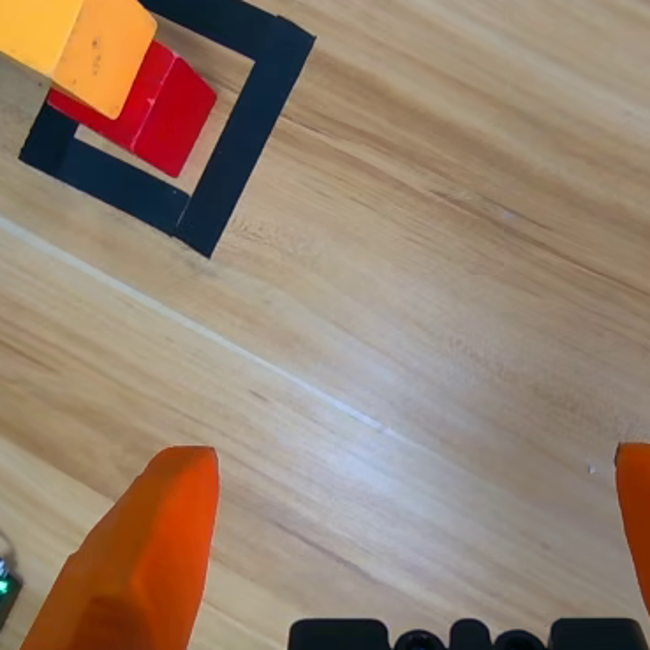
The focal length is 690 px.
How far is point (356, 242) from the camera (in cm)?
29.1
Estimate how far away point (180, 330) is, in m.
0.31
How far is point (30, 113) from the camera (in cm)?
30.7
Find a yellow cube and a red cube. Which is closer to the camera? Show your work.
Yellow cube: pixel (87, 41), depth ≈ 22.4 cm
Red cube: pixel (169, 103), depth ≈ 26.5 cm
Comparison: 22.4 < 26.5
Closer to the camera: yellow cube
